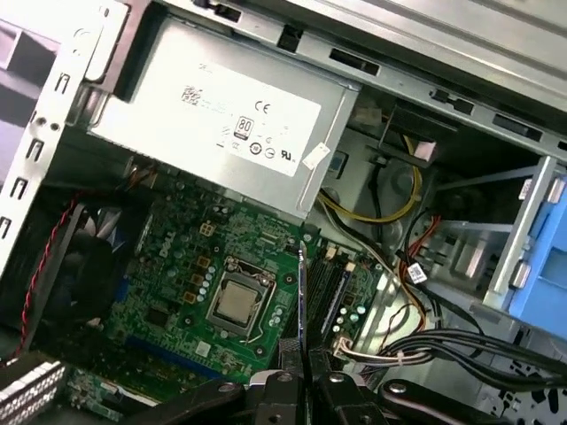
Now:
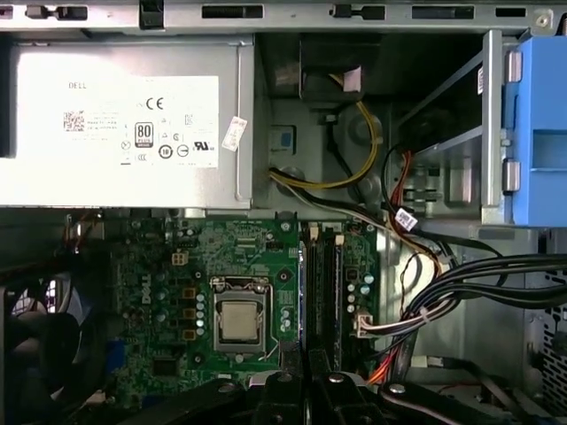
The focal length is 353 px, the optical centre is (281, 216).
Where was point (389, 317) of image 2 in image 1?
[364, 348]
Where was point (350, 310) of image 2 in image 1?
[335, 330]
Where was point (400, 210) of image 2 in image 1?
[416, 264]
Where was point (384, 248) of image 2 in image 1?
[383, 288]
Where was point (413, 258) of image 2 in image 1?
[405, 307]
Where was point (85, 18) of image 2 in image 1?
[236, 20]
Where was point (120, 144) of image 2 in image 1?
[221, 128]
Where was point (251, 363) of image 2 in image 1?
[232, 342]
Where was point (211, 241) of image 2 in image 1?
[239, 225]
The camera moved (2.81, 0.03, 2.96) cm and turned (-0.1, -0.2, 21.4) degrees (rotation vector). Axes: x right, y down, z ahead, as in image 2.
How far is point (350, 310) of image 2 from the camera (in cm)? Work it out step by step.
Same point in image 1: (335, 330)
Lens distortion: small
Without the rotation = (335, 330) rotated by (0.1, 0.2, -21.4) degrees = (374, 302)
Shift in x = 374 - 350 = 24 px
Pixels from centre = 374 - 281 = 93 px
Depth = (focal length * move right - pixels from centre * move ahead) / shift = (353 * 2.81 - 93 * 2.96) / 24 = (991.93 - 275.28) / 24 = 716.65 / 24 = 29.9 cm
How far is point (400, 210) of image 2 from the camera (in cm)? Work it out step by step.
Same point in image 1: (416, 264)
Lens distortion: small
Without the rotation = (416, 264) rotated by (0.1, 0.2, -21.4) degrees = (425, 211)
Shift in x = 425 - 400 = 25 px
Pixels from centre = 425 - 281 = 144 px
Depth = (focal length * move right - pixels from centre * move ahead) / shift = (353 * 2.81 - 144 * 2.96) / 25 = (991.93 - 426.24) / 25 = 565.69 / 25 = 22.6 cm
